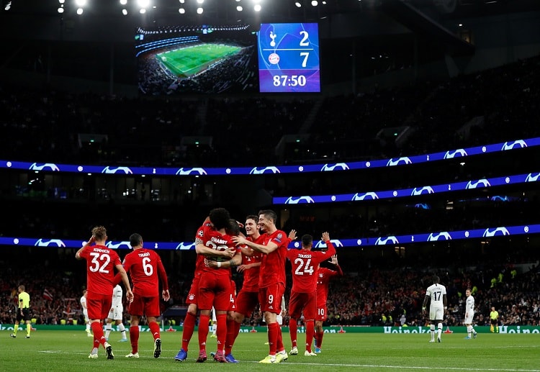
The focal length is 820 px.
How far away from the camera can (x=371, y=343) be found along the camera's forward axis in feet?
106

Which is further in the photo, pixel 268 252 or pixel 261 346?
pixel 261 346

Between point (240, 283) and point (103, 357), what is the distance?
5155 cm

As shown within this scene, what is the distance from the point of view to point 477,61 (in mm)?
78812

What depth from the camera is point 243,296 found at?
16.8 m

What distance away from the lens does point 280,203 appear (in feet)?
245

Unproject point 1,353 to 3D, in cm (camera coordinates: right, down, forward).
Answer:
(-678, 424, 2072)

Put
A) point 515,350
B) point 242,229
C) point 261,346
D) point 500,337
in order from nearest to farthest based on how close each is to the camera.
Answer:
1. point 515,350
2. point 261,346
3. point 500,337
4. point 242,229

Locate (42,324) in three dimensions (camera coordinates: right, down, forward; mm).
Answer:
(-16346, 9968, 58781)

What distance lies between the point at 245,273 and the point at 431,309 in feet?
62.8

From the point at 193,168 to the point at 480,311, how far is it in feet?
100

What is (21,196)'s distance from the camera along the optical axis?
7488cm

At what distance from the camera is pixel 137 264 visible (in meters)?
18.5

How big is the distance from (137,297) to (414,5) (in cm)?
6238

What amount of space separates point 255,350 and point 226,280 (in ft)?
32.6

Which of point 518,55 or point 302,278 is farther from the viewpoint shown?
point 518,55

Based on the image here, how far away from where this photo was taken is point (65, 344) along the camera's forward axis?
28922mm

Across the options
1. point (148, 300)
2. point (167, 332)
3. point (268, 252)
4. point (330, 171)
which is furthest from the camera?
point (330, 171)

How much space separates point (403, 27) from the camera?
78938 mm

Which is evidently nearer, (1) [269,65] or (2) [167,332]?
(2) [167,332]

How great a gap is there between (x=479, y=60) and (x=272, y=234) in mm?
66957

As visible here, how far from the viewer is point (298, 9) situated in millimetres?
78500

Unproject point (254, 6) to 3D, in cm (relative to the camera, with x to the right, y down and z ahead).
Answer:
(-133, -1537, 7025)
